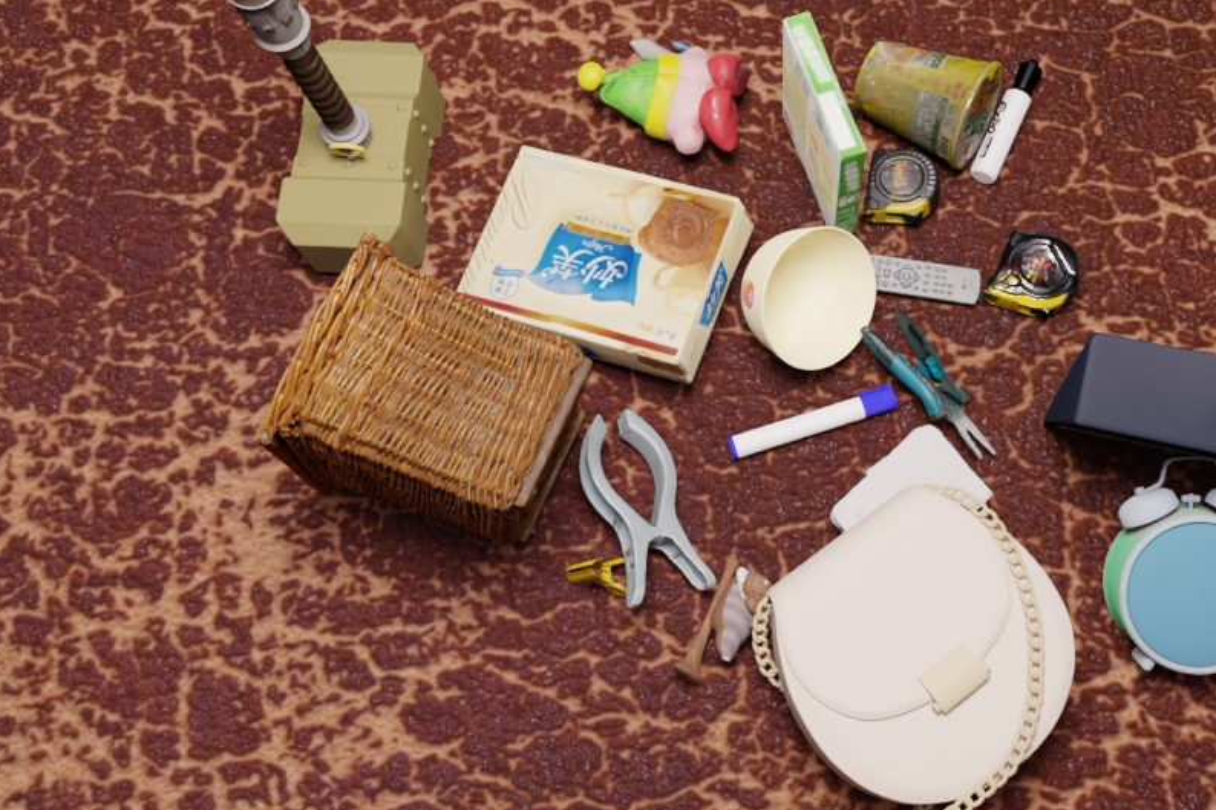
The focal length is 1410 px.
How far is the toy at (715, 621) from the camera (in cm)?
109.5
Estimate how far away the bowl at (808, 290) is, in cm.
116.6
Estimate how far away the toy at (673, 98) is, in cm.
123.0
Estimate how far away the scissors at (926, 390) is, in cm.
116.5
